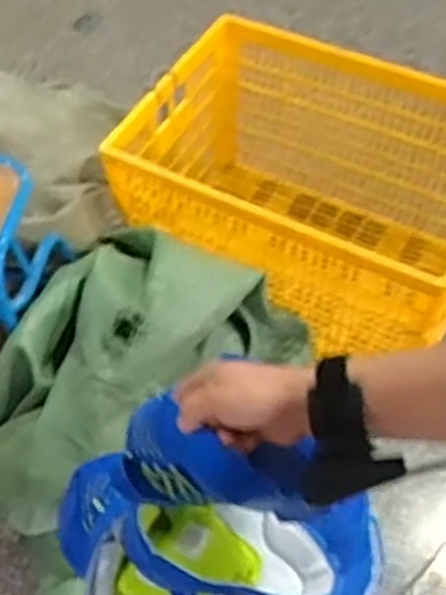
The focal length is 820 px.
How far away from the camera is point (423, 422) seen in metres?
0.548

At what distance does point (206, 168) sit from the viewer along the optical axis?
2022mm

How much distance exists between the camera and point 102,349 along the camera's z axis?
126.1cm

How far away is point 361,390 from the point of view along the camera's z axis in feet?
1.805

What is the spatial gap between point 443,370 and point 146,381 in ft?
2.611

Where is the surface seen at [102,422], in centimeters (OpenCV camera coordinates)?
(-18.5, 19.2, 124.4)

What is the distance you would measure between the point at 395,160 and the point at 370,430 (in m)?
1.345

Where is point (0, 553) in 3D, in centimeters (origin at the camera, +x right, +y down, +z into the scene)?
(-40.8, 47.0, 146.4)

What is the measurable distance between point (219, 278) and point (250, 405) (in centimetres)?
82.0

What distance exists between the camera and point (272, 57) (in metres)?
1.792

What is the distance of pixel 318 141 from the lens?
1897 mm

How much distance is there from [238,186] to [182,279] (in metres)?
0.750

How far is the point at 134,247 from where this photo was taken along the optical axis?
147.6 centimetres

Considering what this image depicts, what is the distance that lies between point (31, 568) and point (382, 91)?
45.45 inches

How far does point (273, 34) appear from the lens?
1.742 metres

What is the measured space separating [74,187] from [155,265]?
476mm

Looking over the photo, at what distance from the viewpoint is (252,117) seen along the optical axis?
192.5 centimetres

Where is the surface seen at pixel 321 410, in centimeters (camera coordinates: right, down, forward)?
(6.6, 7.6, 56.5)
